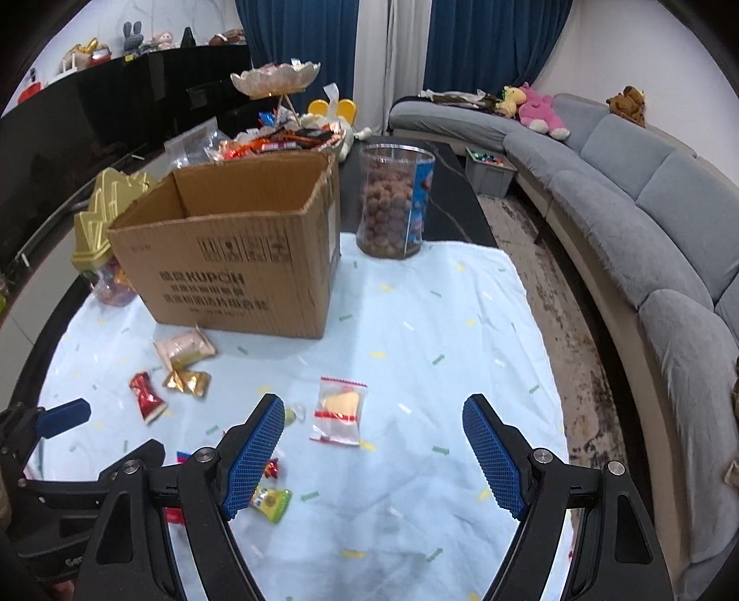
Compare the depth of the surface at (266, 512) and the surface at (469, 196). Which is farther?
the surface at (469, 196)

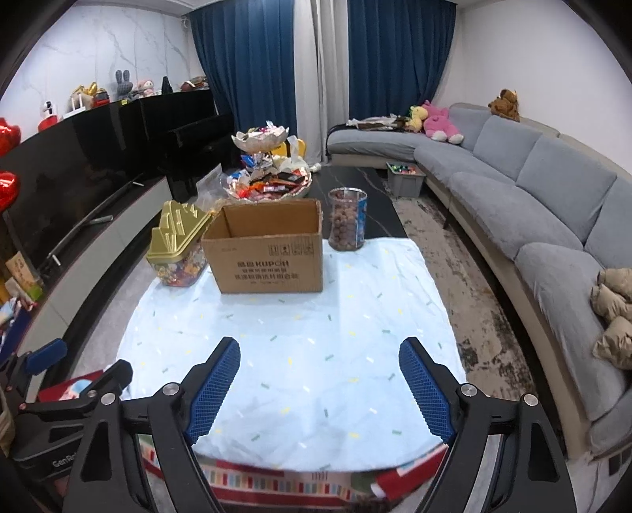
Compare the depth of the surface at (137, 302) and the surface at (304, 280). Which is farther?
the surface at (137, 302)

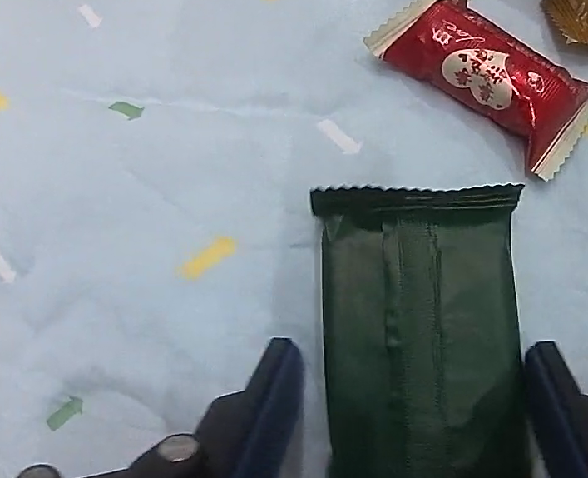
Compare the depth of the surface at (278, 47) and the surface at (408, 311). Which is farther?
the surface at (278, 47)

